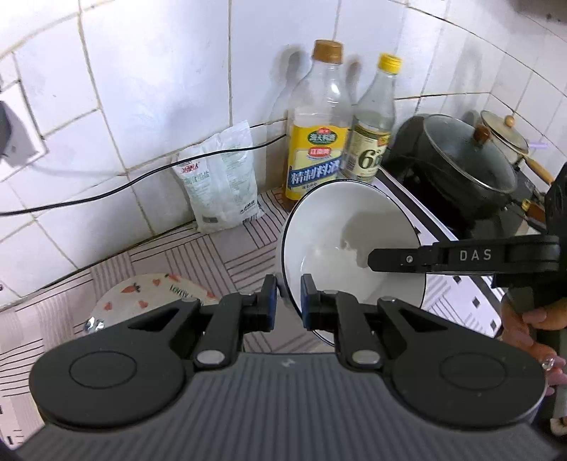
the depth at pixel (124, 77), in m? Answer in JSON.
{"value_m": 0.202}
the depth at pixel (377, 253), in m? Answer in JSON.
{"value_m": 0.196}
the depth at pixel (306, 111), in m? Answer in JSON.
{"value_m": 0.307}
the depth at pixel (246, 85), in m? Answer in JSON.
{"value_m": 0.296}
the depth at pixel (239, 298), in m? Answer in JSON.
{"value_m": 0.095}
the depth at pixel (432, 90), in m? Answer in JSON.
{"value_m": 0.525}
